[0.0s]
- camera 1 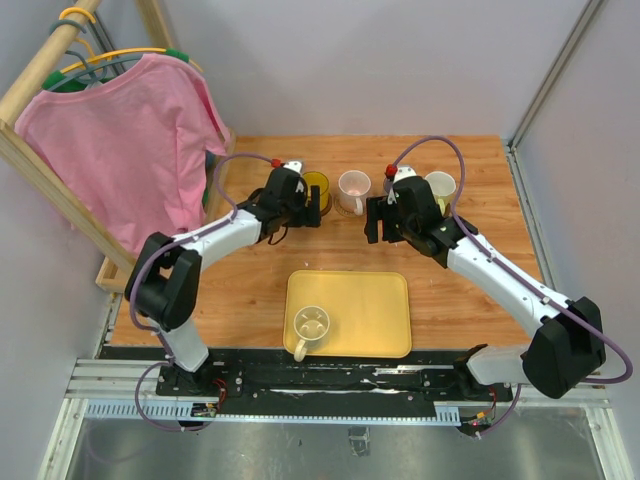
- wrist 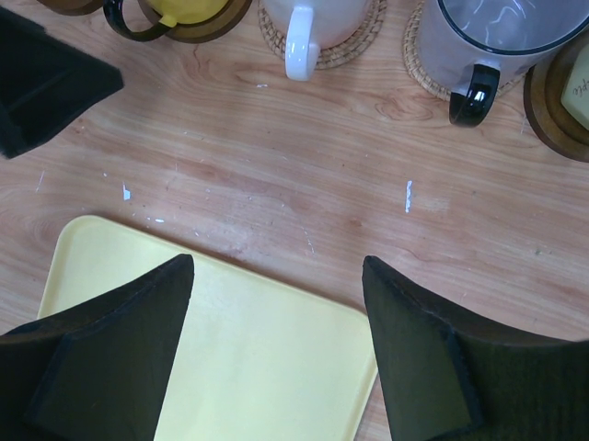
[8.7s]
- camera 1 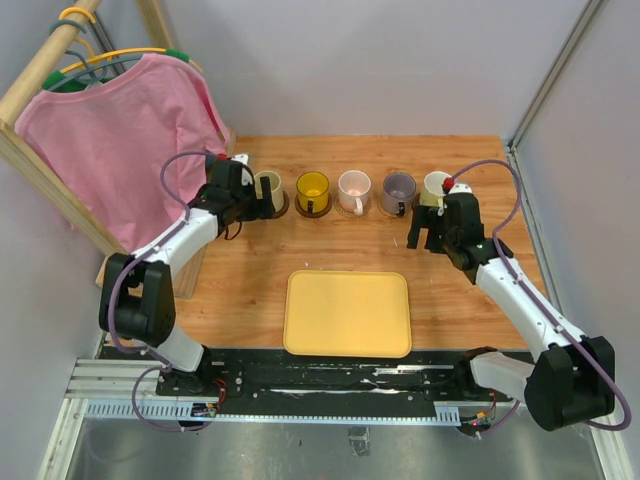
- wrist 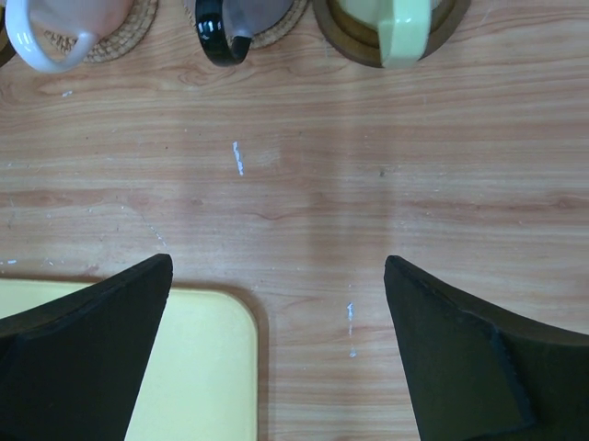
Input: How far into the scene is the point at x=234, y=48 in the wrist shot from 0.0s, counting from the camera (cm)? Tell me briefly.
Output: Depth: 31.3 cm.
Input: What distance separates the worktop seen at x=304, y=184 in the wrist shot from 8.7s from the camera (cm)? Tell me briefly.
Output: Its depth is about 26.7 cm.
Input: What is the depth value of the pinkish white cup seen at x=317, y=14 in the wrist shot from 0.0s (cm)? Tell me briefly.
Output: 22.6 cm or so.
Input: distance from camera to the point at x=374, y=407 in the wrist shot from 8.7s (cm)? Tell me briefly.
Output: 26.6 cm from the camera.
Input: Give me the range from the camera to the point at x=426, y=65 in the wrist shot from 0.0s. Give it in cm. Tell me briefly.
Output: It's roughly 26.8 cm from the lens.
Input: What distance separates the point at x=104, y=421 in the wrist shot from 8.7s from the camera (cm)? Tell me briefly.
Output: The point at x=104, y=421 in the wrist shot from 8.7s sits about 9.8 cm away.
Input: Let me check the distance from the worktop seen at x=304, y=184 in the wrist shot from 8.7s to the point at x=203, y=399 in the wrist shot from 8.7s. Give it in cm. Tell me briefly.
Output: 18.7 cm or so.
